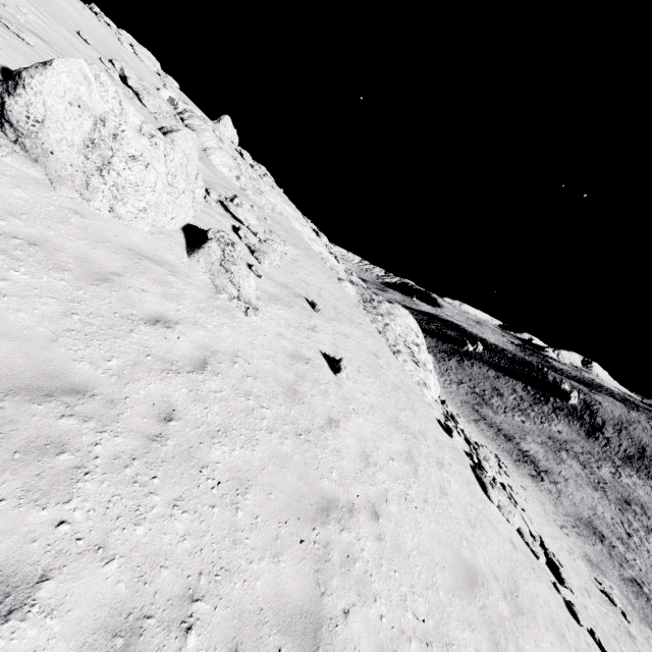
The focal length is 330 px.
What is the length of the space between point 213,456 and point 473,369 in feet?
248

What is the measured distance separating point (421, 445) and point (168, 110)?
72.1 ft

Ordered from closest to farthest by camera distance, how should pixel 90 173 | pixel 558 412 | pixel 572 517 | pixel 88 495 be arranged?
pixel 88 495 < pixel 90 173 < pixel 572 517 < pixel 558 412

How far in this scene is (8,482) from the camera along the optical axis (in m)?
2.95

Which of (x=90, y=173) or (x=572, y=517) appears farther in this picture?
(x=572, y=517)

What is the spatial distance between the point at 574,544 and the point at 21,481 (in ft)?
115

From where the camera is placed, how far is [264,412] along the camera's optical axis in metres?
6.12

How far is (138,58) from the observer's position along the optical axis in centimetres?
2239

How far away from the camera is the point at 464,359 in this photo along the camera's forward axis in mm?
75812

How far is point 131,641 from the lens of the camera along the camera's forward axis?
9.00 feet

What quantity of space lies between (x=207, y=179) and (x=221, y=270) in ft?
29.0

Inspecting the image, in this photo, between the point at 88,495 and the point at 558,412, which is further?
the point at 558,412

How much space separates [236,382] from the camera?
6.21 metres

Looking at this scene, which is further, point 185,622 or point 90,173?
point 90,173

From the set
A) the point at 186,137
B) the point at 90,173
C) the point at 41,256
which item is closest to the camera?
the point at 41,256

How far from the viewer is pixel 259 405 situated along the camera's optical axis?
20.2 ft

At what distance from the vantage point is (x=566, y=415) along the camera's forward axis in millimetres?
64312

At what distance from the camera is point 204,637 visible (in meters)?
3.07

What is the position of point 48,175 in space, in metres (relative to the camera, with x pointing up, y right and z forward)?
(3.02, -5.59, 6.56)

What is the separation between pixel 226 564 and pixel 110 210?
23.7 ft

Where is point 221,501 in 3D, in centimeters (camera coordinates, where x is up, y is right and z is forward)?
(-227, -135, 420)

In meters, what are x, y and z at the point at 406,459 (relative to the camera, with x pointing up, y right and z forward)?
(-3.68, 2.22, 8.95)

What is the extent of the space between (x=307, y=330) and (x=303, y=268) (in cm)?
637
